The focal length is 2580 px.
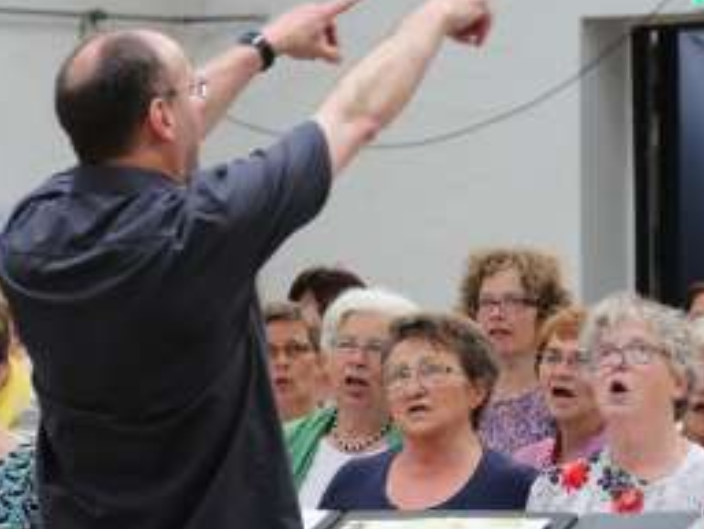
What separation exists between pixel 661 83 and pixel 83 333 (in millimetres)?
8514

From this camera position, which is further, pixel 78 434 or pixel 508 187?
pixel 508 187

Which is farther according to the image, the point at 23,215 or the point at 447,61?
the point at 447,61

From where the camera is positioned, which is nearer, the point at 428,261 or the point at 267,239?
the point at 267,239

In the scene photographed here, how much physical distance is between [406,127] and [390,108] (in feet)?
27.9

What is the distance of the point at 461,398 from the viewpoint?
5.55 meters

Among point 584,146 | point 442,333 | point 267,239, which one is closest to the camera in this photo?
point 267,239

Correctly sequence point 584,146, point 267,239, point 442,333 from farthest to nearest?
point 584,146
point 442,333
point 267,239

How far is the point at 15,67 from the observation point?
12.2m

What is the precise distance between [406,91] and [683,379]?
6.18ft

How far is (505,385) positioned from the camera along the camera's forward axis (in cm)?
685

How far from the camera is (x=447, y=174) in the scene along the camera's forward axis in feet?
39.4

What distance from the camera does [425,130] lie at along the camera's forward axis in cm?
1208

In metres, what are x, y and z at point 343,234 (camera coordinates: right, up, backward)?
(-0.04, 0.14, -12.42)

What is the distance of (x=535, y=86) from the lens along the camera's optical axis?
11707mm

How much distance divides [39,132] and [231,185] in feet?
29.2

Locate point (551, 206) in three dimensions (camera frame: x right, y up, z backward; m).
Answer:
(0.90, 0.26, -11.67)

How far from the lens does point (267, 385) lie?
365 cm

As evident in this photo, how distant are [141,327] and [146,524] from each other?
28 cm

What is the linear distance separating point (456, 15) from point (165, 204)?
1.63 feet

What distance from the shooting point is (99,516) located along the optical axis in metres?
3.62

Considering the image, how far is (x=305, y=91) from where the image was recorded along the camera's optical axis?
12.4m

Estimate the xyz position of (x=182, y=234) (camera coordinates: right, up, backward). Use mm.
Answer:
(-227, 40, -3488)
